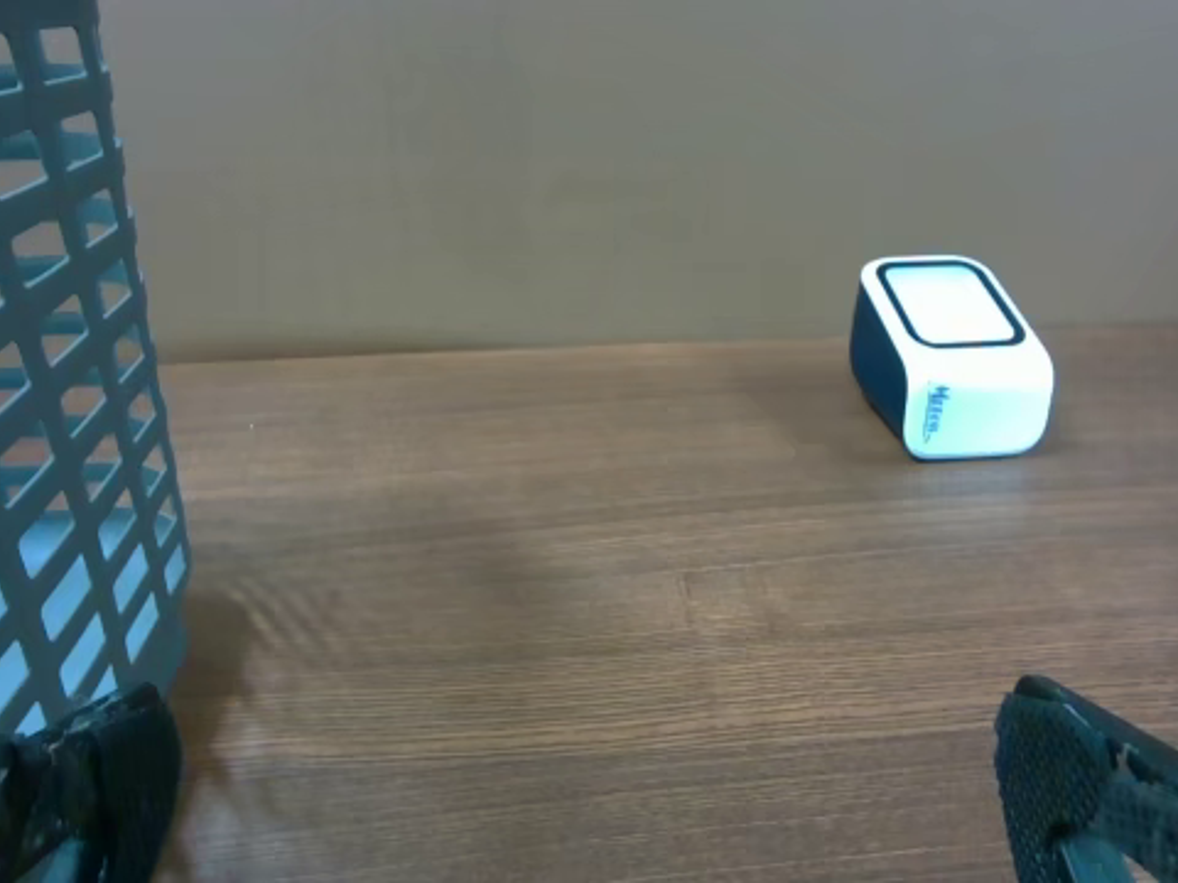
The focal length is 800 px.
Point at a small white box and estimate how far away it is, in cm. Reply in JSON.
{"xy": [950, 366], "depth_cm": 45.0}
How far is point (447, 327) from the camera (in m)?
0.623
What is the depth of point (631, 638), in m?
0.349
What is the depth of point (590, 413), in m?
0.532
